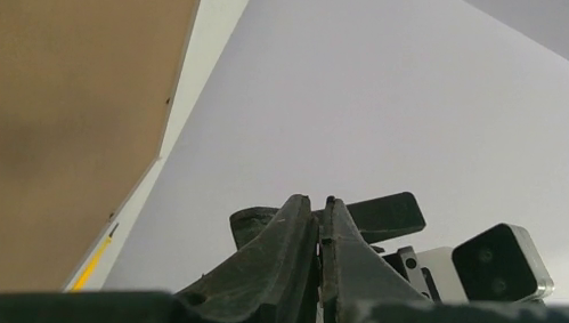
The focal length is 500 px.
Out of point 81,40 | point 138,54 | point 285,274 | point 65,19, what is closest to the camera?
point 285,274

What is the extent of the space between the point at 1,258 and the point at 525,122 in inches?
32.24

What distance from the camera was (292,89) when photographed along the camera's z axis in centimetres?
82.2

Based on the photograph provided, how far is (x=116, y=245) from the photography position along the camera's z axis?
2.246 ft

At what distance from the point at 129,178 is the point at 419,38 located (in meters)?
0.572

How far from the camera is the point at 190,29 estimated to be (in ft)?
1.420

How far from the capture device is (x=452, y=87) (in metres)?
0.842

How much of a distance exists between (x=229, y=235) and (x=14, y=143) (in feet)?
1.868

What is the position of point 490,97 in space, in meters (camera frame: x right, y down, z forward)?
(0.369, -0.114, 0.845)

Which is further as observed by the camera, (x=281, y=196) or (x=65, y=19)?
(x=281, y=196)

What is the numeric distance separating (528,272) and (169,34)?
29.9 cm

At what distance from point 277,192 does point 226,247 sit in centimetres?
11.7

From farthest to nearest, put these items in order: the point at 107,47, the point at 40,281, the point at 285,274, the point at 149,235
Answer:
1. the point at 149,235
2. the point at 40,281
3. the point at 107,47
4. the point at 285,274

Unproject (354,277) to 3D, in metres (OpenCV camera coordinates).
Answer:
(0.012, 0.020, 0.084)

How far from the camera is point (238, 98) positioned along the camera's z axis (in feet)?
2.670

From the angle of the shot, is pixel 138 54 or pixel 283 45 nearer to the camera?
pixel 138 54

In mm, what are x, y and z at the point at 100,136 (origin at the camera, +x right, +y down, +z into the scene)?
(-126, -18, 354)

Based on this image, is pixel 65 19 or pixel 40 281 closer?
pixel 65 19

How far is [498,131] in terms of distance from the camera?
0.842 meters

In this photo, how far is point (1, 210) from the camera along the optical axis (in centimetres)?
26.4

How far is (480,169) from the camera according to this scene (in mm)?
836

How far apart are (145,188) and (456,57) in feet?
1.842

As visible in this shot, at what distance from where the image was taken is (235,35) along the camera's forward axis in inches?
32.34
